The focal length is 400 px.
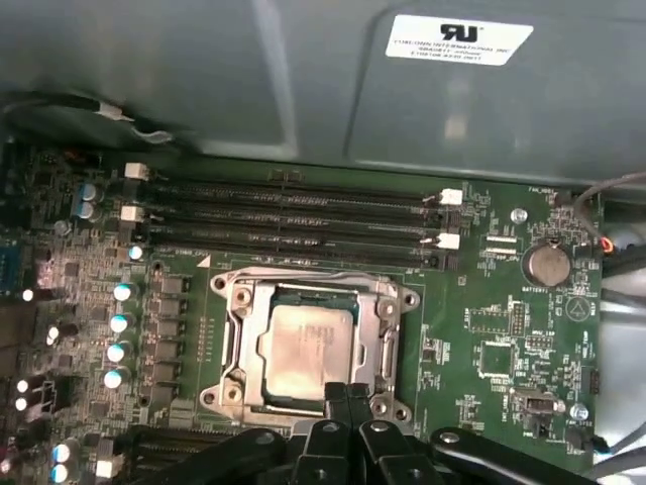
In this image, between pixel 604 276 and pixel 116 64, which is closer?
pixel 116 64

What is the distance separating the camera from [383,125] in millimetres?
149

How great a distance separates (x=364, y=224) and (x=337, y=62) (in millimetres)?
101

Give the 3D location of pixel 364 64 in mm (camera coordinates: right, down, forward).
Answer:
(12, -49, 106)

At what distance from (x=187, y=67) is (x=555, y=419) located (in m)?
0.223

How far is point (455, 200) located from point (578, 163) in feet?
0.174

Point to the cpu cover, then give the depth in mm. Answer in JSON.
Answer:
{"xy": [386, 338], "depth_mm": 191}

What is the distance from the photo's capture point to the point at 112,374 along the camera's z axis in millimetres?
186

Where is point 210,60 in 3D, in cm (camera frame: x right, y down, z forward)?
(-3.3, -5.5, 11.8)

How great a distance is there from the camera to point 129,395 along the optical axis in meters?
0.194

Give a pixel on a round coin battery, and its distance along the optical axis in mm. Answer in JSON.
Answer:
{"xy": [550, 265], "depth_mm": 194}

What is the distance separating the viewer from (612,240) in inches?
8.47

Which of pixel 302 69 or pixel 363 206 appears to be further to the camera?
pixel 363 206

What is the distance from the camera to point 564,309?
199 mm

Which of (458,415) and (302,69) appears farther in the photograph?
(458,415)

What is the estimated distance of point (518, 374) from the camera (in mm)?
197

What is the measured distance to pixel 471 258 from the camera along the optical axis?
0.655ft

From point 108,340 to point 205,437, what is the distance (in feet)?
0.220

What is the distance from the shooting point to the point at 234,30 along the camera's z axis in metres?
0.101
